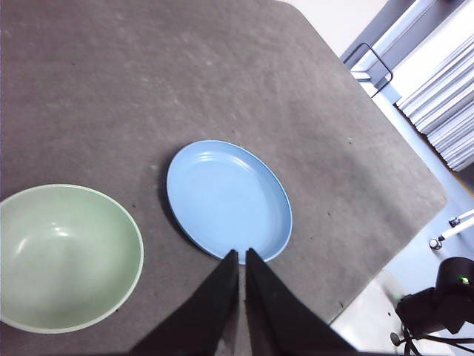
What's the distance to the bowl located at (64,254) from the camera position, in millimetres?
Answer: 348 mm
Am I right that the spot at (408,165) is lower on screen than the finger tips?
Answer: no
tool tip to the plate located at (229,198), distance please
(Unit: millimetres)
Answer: 373 mm
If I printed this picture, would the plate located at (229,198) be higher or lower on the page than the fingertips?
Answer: higher
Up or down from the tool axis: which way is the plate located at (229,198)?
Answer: down
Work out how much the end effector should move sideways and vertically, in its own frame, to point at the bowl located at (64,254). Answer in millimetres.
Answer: left: 184 mm, down: 125 mm
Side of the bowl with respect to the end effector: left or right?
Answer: left
